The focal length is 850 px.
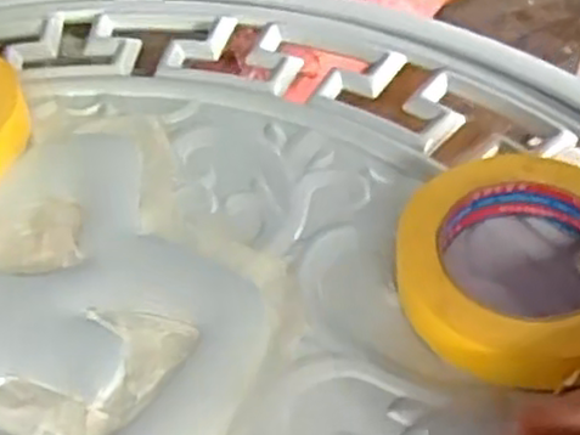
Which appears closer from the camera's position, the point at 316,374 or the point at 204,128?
the point at 316,374

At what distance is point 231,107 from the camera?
499 millimetres

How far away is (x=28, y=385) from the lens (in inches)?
14.97

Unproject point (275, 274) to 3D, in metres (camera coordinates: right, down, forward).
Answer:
(-0.007, 0.027, 0.412)

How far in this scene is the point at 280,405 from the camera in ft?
1.195

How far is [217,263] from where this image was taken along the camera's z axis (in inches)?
16.55

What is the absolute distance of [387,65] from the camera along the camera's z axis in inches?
20.52

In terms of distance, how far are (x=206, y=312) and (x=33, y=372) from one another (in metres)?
0.081

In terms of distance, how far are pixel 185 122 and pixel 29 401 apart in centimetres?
19.0

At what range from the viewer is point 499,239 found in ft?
1.366

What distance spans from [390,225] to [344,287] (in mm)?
47

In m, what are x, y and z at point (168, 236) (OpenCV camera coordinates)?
(-0.062, 0.010, 0.435)

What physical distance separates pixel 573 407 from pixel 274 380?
128 millimetres

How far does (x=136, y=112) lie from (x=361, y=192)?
148 millimetres

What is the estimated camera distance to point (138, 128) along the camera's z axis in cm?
49.4

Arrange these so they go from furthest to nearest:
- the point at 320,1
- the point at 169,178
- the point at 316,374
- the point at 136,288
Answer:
the point at 320,1
the point at 169,178
the point at 136,288
the point at 316,374

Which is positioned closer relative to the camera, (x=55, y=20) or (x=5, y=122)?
(x=5, y=122)

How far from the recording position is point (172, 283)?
0.412 metres

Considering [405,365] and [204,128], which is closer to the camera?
[405,365]

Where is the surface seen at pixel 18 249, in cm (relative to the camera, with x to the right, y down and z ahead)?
(-13.9, 1.6, 43.6)

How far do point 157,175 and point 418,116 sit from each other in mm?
153

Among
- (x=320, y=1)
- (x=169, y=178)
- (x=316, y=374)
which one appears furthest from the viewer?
(x=320, y=1)

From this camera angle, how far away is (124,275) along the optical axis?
41.5 centimetres
